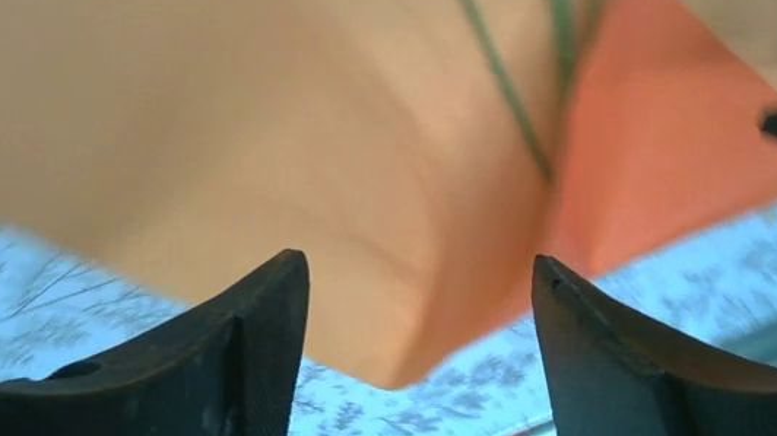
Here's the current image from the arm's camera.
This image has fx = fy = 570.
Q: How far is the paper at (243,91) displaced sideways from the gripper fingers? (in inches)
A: left: 3.7 inches
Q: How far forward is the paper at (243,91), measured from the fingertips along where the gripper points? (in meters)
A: 0.157 meters
